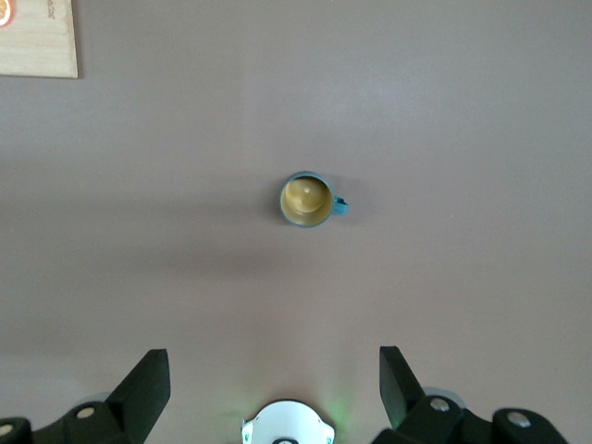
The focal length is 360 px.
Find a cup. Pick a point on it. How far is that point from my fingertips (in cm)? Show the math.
Where the fingertips would meet: pixel (274, 353), depth ≈ 16.4 cm
Cup: pixel (309, 201), depth ≈ 62.5 cm
Forward = object depth − fingertip depth = 62.5 − 16.4 = 46.1 cm
Right of the fingertips ≈ 3.0 cm
Down from the fingertips ≈ -9.9 cm
Distance = √(forward² + right² + down²) = √(46.1² + 3.0² + (-9.9)²) = 47.2 cm
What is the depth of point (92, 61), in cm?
59.0
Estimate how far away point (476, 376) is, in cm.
69.9
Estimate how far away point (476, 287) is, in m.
0.658
